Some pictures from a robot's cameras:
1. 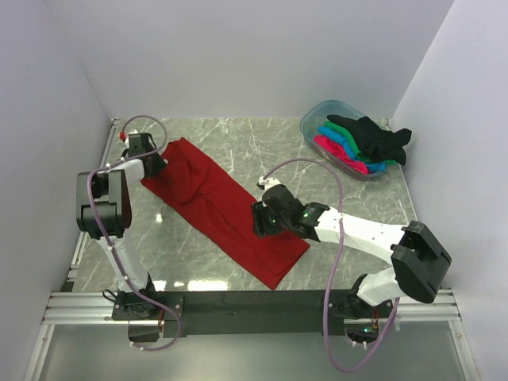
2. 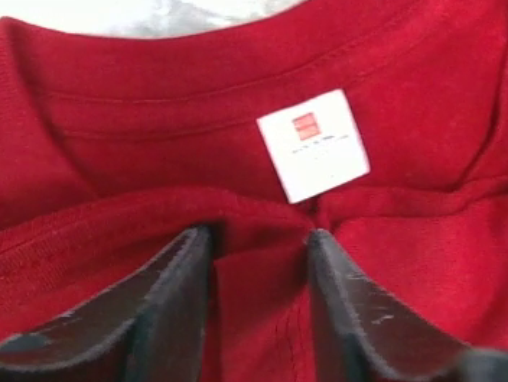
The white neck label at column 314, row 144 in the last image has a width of 26 millimetres.
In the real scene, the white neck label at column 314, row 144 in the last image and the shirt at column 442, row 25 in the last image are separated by 52 millimetres, point to point.
